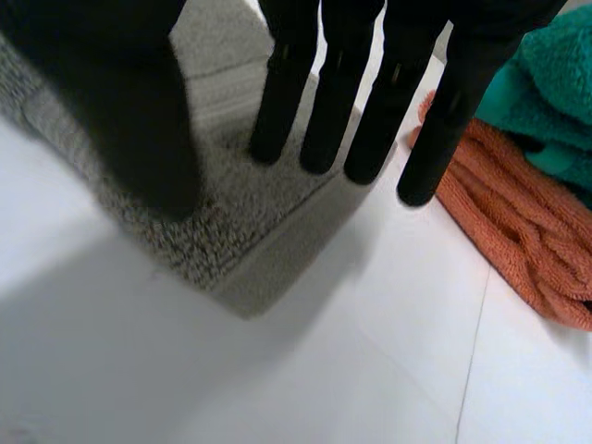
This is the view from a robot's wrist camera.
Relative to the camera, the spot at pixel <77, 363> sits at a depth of 103 mm.
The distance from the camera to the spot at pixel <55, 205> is 126 mm.
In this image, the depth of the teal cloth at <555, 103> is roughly 187 mm.
